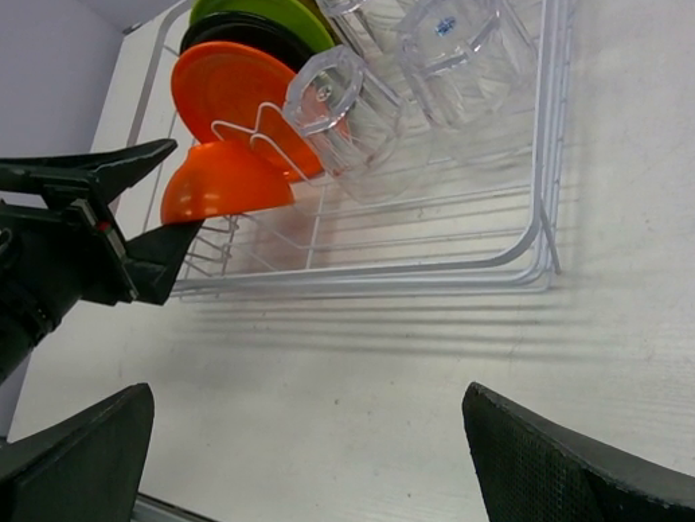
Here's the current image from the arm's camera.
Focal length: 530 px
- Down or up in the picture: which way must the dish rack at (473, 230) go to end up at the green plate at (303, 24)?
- up
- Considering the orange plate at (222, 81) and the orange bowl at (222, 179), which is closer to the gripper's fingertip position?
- the orange bowl
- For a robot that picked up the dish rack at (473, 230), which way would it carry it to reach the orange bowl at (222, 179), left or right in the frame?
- left
